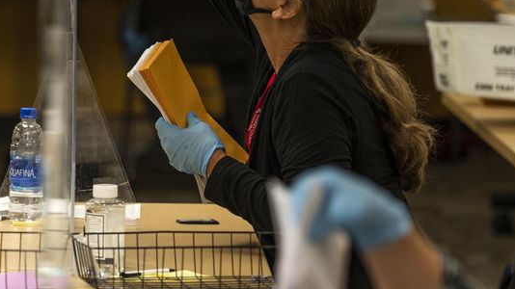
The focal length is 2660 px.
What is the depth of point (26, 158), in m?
5.348
